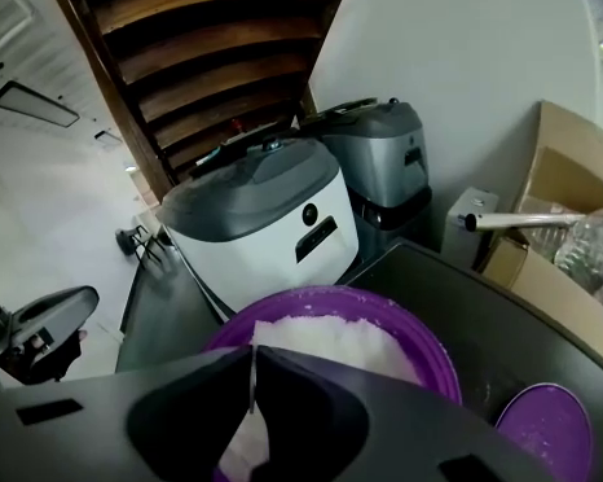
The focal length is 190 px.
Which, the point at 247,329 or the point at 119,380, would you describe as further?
the point at 247,329

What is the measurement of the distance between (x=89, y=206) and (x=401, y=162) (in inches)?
135.87

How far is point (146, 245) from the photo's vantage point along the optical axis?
8.922 ft

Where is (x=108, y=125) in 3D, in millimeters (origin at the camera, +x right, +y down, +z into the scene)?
(-3141, -2100, 2043)

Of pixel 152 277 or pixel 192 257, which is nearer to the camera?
pixel 192 257

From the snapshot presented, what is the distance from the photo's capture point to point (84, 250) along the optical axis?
1365 mm

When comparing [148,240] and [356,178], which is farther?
[148,240]

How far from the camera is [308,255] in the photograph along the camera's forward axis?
48.5 centimetres

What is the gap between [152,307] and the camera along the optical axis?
66.60 inches

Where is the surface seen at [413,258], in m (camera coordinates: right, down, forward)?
(0.219, 0.031, 0.369)

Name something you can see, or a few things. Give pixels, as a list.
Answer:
- purple lid (548, 434)
- thin white scoop (245, 447)

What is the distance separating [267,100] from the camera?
51.93 inches

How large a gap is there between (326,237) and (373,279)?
7.66 inches

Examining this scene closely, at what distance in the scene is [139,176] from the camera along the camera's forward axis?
3595 mm

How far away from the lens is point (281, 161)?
15.59 inches

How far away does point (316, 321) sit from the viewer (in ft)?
0.524

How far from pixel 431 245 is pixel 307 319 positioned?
1295 mm

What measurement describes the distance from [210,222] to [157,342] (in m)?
1.697
